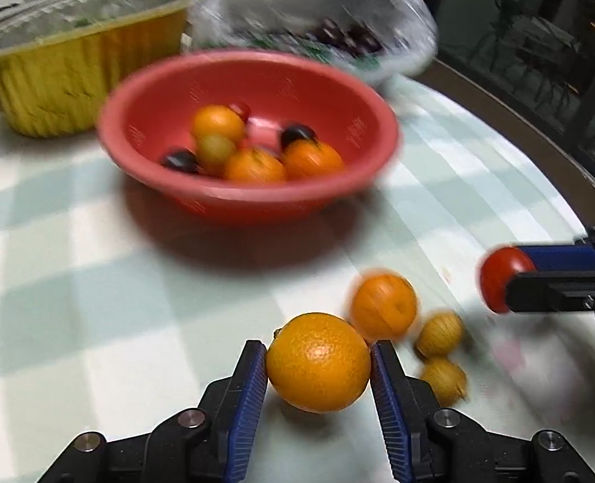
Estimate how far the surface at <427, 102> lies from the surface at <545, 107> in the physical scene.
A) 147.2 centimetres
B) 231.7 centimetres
B) 231.7 centimetres
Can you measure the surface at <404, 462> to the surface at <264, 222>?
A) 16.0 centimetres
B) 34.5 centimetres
A) 16.0 centimetres
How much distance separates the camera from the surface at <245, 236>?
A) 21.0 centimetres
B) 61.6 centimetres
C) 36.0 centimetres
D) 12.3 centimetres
A) 21.0 centimetres
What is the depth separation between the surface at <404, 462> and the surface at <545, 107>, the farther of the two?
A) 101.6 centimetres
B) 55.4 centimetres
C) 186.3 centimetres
C) 186.3 centimetres
